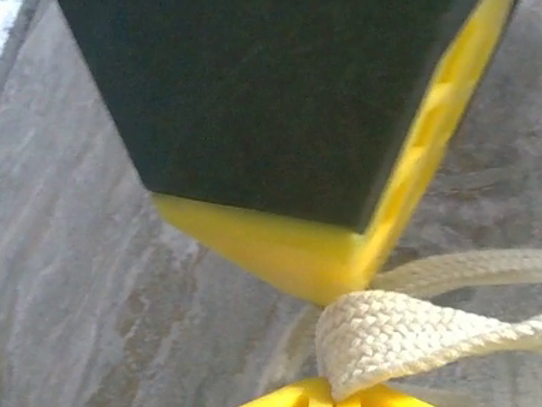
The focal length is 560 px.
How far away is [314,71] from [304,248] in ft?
0.081

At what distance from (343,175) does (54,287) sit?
0.991 feet

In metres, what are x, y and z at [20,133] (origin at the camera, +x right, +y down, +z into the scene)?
(-0.188, -0.053, 0.439)

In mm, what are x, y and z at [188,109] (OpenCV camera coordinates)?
(-11, -13, 77)

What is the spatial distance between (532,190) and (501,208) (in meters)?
0.013

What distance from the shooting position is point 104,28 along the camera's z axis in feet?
0.258

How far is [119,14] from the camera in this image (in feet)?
0.251

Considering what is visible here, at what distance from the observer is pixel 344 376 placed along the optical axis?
8.3 centimetres

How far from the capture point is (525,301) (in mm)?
188

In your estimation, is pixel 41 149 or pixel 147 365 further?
pixel 41 149

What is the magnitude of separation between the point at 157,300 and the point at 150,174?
20.9cm

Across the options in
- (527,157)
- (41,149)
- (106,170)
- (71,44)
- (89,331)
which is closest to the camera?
(527,157)

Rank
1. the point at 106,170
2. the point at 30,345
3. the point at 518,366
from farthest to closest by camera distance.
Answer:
the point at 106,170
the point at 30,345
the point at 518,366

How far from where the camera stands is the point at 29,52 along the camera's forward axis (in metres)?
0.494

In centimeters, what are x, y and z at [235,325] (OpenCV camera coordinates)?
(-1.5, 5.5, 25.1)

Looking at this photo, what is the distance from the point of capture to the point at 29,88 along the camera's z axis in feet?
1.523

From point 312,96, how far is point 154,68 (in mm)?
24

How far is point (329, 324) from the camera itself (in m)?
0.093

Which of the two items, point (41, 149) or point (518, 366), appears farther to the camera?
point (41, 149)

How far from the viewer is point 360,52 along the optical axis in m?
0.061

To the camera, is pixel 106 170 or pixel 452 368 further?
pixel 106 170

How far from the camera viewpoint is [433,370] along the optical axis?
0.639ft

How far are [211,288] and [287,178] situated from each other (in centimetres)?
20.3
